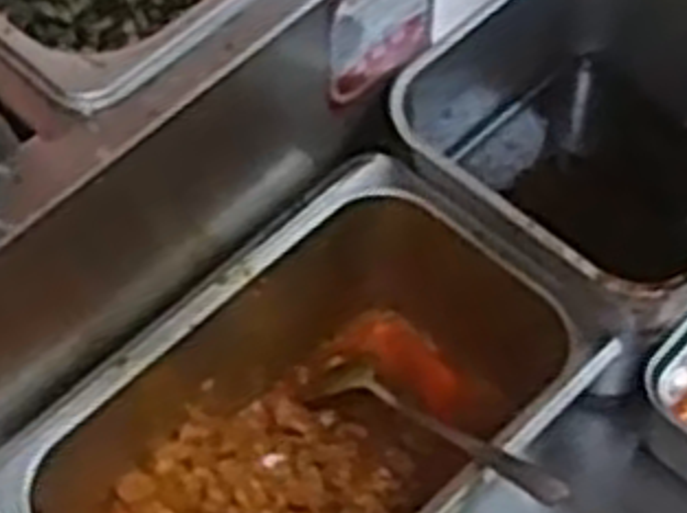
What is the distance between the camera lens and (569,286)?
68.8cm

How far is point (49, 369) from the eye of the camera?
68.5cm

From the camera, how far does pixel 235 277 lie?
2.304 ft

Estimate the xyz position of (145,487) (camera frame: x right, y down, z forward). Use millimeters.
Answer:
(-93, 109, 702)

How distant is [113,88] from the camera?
60.9 centimetres

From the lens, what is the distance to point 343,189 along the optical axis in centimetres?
73.0

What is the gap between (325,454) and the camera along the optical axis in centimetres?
73.1

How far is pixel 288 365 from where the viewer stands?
0.770 metres

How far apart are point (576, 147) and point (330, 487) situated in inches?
9.99

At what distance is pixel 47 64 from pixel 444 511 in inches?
9.85

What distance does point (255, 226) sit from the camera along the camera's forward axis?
28.05 inches

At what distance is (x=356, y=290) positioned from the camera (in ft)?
2.498

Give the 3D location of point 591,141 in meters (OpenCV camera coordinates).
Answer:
(0.138, -0.064, 0.836)

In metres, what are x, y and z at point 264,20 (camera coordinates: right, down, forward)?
(-0.033, -0.099, 0.626)
